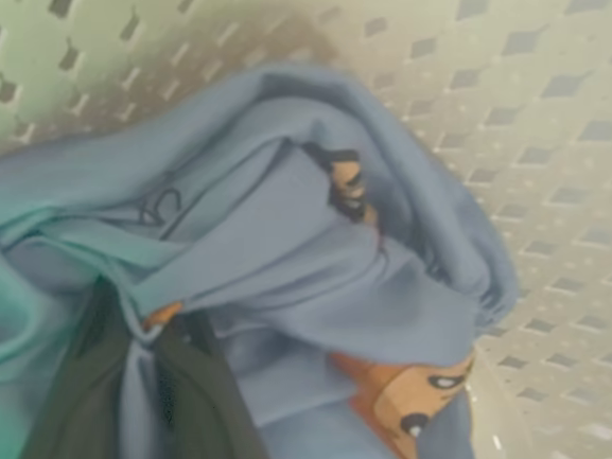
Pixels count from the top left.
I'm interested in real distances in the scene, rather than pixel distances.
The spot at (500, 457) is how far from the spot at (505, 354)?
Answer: 1.4 inches
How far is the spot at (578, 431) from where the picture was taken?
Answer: 6.9 inches
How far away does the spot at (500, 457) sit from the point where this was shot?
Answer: 7.3 inches
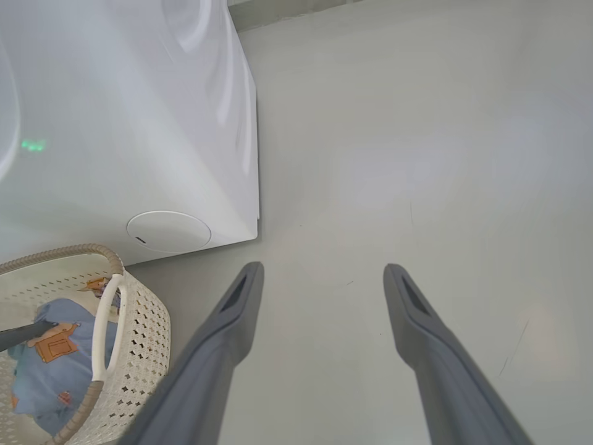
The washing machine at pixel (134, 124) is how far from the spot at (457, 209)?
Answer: 16.4 inches
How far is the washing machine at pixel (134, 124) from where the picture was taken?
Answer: 10.9 inches
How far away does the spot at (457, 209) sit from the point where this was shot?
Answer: 16.7 inches
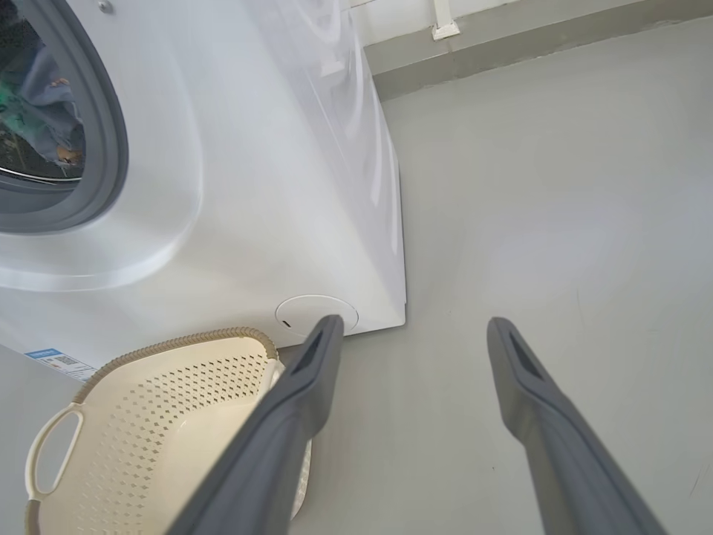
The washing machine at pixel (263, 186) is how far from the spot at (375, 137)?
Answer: 10.3 inches
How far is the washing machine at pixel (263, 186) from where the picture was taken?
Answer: 12.9 inches
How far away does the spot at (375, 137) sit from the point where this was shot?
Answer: 21.0 inches
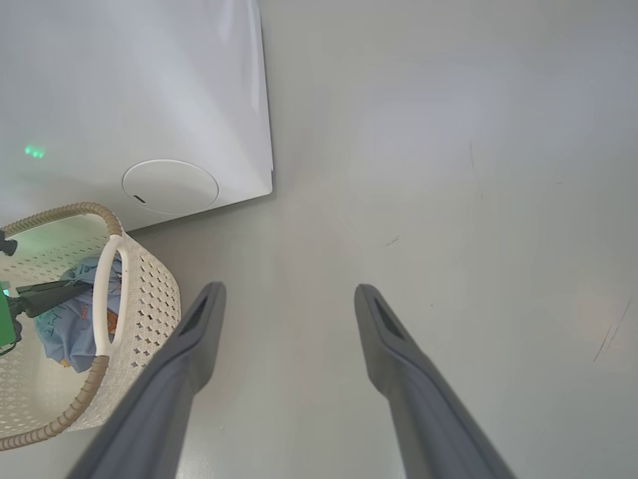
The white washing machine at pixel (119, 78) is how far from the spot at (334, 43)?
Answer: 14.8 inches
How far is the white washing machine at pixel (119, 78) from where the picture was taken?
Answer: 9.0 inches
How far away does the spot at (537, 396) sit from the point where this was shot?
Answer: 11.2 inches
